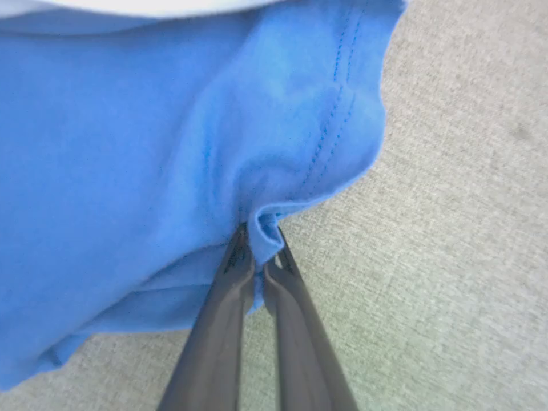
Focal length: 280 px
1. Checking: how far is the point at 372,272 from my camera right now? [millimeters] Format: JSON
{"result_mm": 103}
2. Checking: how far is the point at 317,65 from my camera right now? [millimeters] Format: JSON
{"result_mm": 100}
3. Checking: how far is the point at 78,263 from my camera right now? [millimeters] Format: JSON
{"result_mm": 88}
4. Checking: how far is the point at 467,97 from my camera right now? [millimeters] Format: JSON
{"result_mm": 116}
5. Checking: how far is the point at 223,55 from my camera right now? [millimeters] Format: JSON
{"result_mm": 97}
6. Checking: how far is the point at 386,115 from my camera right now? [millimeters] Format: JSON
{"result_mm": 110}
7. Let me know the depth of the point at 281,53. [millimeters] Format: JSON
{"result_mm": 97}
